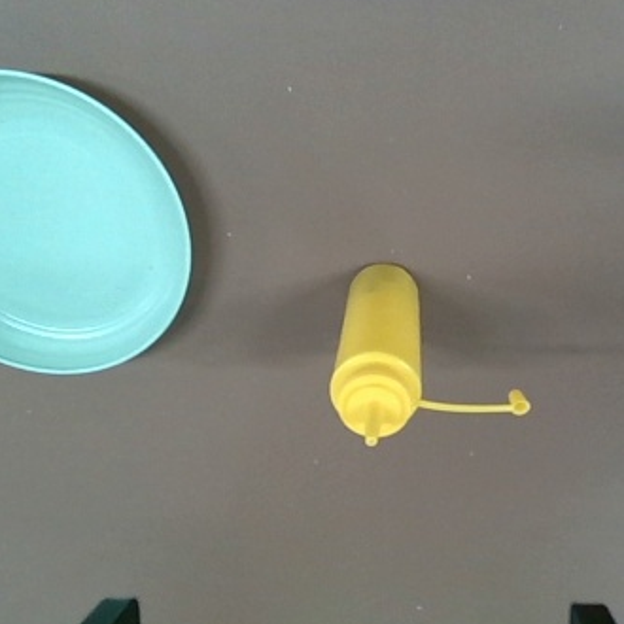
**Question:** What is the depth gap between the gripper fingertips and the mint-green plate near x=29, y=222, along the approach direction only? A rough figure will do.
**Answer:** That'd be 33 cm.

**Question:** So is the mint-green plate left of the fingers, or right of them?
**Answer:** It's left for the mint-green plate.

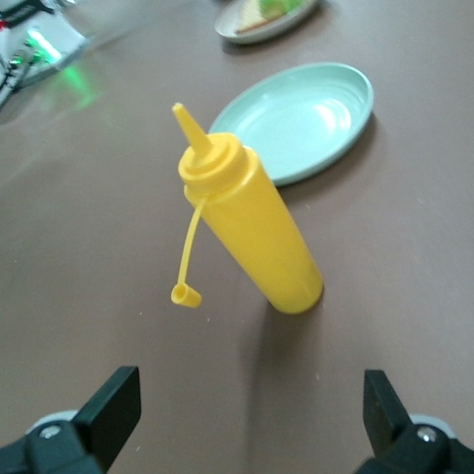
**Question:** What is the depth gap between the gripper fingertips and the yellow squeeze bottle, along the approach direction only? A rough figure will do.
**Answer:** That'd be 5 cm.

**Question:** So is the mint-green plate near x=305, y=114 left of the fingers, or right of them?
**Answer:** It's right for the mint-green plate.

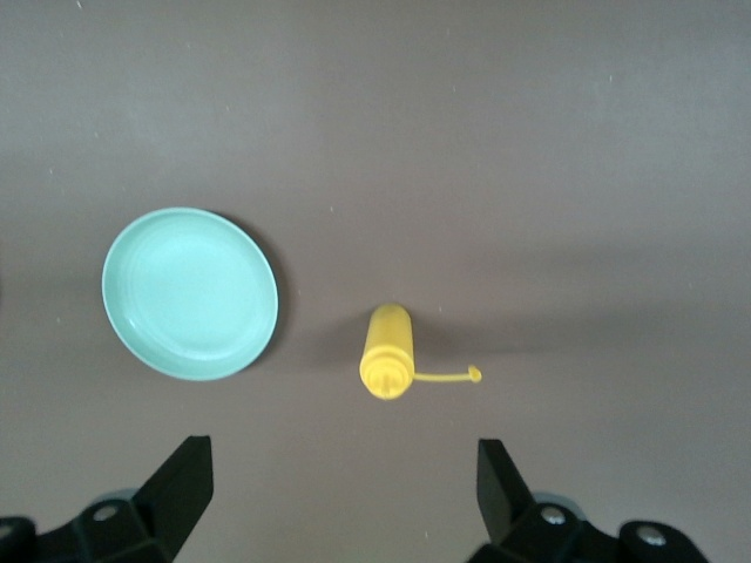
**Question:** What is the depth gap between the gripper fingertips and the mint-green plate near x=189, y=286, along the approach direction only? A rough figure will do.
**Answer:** That'd be 36 cm.

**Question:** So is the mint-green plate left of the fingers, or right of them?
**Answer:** It's left for the mint-green plate.

